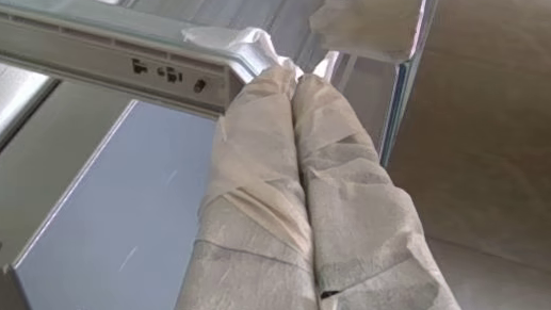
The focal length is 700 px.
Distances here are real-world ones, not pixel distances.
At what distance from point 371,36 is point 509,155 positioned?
1.397 metres

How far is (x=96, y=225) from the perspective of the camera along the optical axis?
18.57 inches

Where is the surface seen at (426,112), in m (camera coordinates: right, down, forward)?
(0.354, -0.103, 1.684)

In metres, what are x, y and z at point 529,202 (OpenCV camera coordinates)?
(0.527, 0.099, 1.506)

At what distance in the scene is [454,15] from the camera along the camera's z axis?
1971mm

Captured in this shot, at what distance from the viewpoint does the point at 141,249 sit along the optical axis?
56.8 centimetres

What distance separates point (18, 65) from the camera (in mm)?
389

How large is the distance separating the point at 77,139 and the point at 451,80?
1451mm

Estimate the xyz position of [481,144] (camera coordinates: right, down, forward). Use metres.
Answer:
(0.462, -0.026, 1.620)

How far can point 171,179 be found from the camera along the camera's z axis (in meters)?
0.593

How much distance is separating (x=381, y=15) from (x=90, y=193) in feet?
0.803

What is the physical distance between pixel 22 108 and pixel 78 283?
12.5 centimetres

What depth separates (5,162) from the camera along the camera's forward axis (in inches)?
17.07

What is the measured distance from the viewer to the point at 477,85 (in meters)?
1.768

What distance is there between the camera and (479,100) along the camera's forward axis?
1728 millimetres

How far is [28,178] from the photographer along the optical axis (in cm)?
42.6
